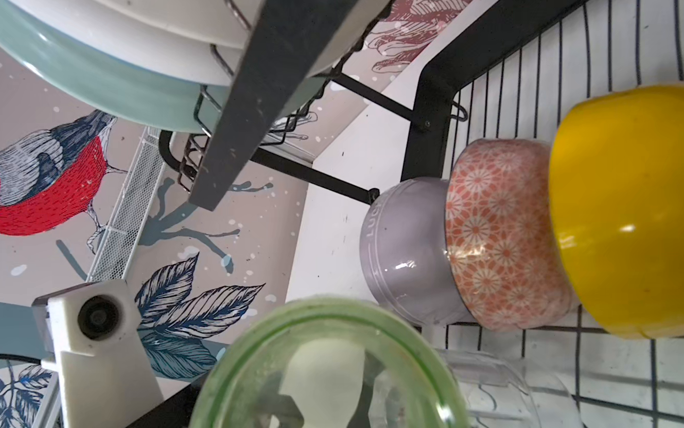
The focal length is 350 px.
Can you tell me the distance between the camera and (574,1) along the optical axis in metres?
0.295

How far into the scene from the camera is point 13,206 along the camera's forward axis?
62.0cm

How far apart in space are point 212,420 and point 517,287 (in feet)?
0.528

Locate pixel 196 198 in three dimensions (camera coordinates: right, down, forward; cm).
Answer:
(-9.0, -0.8, 21.2)

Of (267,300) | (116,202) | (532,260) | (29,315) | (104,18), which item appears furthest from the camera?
(267,300)

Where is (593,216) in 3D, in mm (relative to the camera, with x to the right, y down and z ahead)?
(98, 1, 140)

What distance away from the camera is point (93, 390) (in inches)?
6.46

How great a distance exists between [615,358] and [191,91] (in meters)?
0.268

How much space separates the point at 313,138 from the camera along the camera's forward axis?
86.3 centimetres

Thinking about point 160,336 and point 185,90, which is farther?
point 160,336

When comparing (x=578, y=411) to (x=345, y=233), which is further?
(x=345, y=233)

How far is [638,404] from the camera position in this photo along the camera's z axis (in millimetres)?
189

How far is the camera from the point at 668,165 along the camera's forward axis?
0.425ft

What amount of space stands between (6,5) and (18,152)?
71.9 centimetres

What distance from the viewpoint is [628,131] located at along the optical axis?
5.56 inches

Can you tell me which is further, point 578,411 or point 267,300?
point 267,300

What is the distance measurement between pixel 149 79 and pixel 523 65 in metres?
0.335

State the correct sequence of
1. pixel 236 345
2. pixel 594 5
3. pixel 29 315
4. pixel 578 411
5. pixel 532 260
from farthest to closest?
1. pixel 29 315
2. pixel 594 5
3. pixel 578 411
4. pixel 532 260
5. pixel 236 345

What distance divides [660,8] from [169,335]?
0.806 meters

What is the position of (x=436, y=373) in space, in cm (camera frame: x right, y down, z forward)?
(2.0, 3.2, 7.2)

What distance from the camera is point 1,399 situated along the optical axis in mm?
542

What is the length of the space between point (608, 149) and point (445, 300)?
5.07 inches

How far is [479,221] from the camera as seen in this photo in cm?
18.3
